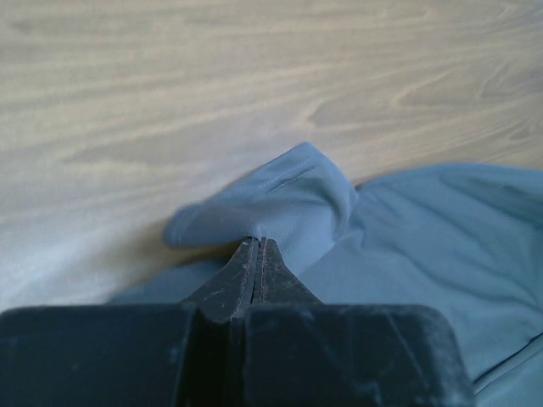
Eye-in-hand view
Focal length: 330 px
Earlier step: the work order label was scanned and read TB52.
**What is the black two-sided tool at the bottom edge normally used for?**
Gripping and picking things up

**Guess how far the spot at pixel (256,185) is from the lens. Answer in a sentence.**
The camera is 0.254 meters from the spot at pixel (256,185).

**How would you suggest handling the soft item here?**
Pinch a raised fold gently and lift it slowly so it doesn't snag or bunch up more.

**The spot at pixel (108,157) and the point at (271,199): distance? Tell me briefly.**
Roughly 0.118 meters in a straight line.

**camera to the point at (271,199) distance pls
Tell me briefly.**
Somewhere near 0.253 meters.

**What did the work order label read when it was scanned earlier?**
TB52

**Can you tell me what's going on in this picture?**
A black gripper is positioned over a rumpled piece of blue fabric lying on a pale surface with a wood-grain pattern.

